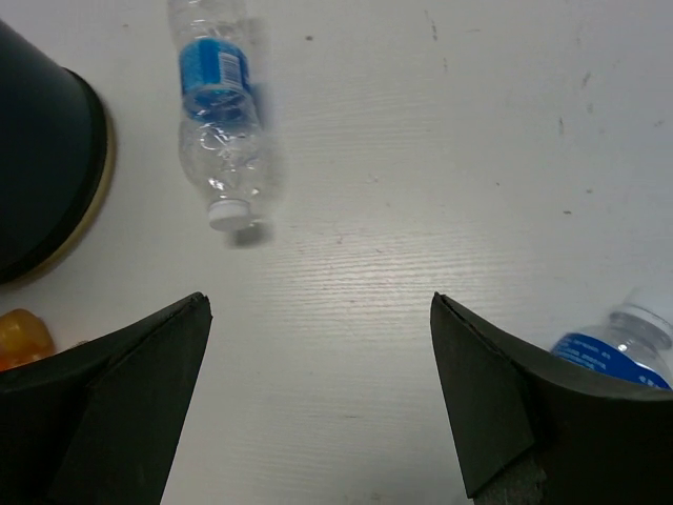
[request] What's the distance between the gripper's fingertips and the motion-blurred orange bottle in mm? Number only.
[reply] 304
[request] Let me know the depth of the blue label near (580, 349). Give it in mm. Number only.
[reply] 222
[request] In which lateral direction, left or right, does the blue label near (580, 349) sit relative to the gripper?
[reply] right
